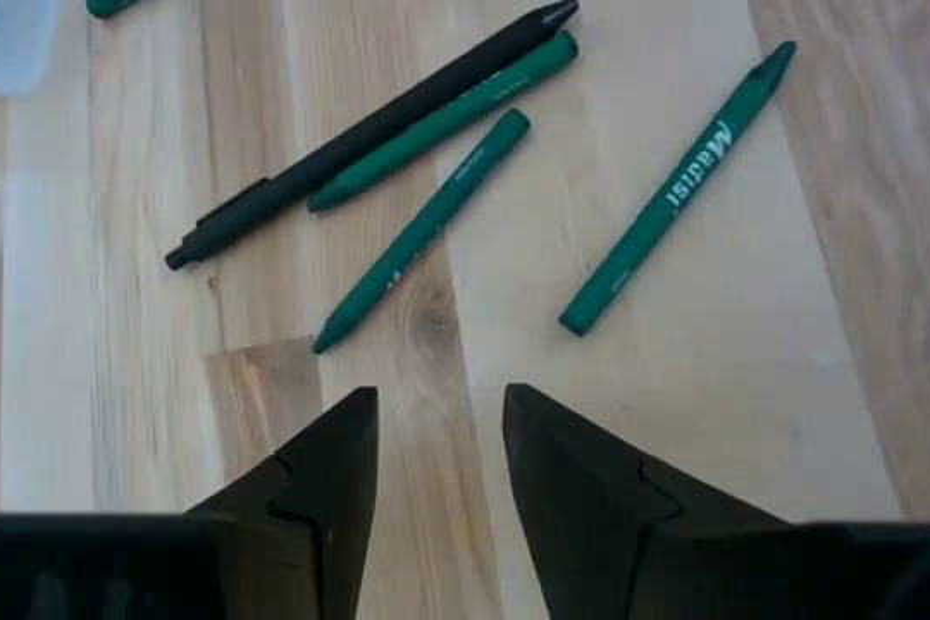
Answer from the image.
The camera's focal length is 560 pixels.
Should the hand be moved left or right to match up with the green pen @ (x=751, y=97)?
Right, judging by the image.

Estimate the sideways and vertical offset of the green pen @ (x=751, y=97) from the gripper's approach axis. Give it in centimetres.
The gripper should go 7.7 cm to the right and 5.9 cm up.

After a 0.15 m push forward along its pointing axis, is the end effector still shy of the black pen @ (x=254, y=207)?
no

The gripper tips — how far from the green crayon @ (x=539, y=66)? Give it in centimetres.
approx 10.2 cm

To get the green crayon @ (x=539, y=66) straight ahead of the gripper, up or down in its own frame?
Shift up.

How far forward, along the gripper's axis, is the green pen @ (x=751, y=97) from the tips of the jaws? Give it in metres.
About 0.049 m along the axis.

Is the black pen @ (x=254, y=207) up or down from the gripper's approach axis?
For pointing at the black pen @ (x=254, y=207), the required vertical shift in the gripper frame is up.

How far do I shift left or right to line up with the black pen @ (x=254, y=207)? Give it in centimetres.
Something like 5.4 cm to the left.

